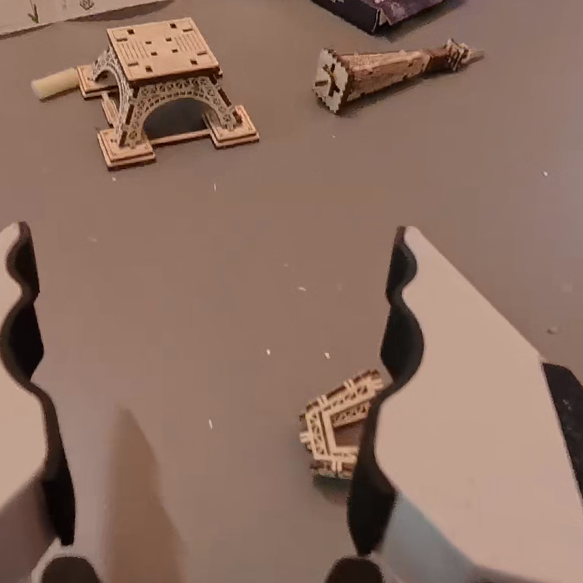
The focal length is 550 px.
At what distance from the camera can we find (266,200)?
0.273 metres

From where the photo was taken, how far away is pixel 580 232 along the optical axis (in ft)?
0.977

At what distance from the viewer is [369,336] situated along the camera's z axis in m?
0.241

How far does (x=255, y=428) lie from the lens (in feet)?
0.685

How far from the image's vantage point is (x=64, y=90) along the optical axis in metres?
0.292

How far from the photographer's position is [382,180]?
295 millimetres

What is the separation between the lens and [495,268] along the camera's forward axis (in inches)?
10.80

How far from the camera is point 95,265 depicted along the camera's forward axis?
0.770ft
